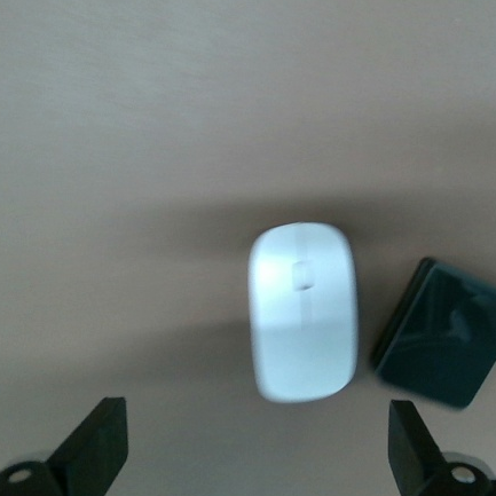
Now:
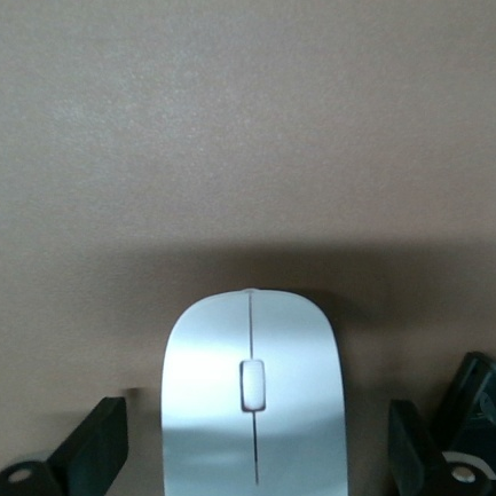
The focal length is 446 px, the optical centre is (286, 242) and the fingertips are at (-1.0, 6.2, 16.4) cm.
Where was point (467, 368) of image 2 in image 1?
[421, 266]
